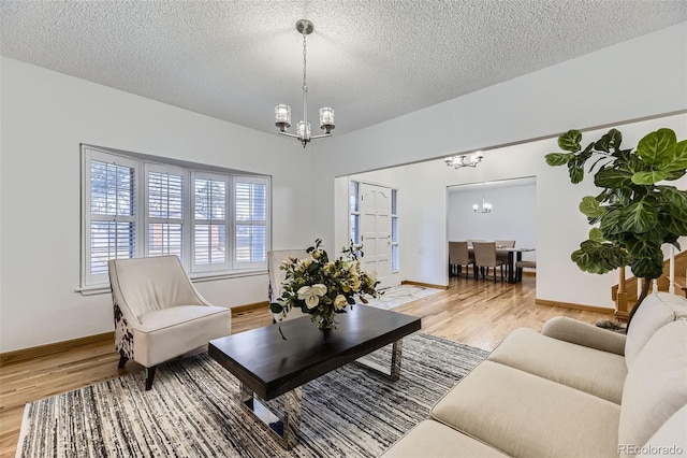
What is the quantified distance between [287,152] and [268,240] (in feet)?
4.83

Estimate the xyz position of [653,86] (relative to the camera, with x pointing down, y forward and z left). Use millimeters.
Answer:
(-1083, 2182, -2358)

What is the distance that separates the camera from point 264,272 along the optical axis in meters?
4.50

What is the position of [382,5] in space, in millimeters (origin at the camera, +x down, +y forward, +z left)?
(-1504, 1935, -265)

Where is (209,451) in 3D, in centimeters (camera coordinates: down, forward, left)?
(121, 157, 73)

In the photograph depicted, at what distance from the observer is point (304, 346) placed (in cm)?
186

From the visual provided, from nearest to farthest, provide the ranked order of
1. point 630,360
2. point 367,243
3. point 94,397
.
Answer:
1. point 630,360
2. point 94,397
3. point 367,243

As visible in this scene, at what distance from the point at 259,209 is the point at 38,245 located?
2439 mm

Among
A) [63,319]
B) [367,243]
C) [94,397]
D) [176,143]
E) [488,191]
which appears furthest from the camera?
[488,191]

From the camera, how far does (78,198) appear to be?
9.66 ft

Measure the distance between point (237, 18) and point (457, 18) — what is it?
1.57m

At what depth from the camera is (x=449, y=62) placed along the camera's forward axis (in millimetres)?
2586

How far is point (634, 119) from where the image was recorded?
2281 mm

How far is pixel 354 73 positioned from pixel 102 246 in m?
3.26

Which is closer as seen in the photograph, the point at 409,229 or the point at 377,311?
the point at 377,311

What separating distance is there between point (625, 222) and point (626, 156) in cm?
66

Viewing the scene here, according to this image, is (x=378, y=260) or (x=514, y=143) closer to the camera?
(x=514, y=143)

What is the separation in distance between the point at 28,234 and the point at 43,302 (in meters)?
0.66

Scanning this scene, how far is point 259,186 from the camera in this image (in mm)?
4523

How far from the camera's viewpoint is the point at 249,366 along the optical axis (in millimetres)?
1588

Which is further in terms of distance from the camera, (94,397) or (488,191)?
(488,191)

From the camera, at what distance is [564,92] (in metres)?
2.56

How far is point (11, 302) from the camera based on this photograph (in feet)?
8.51
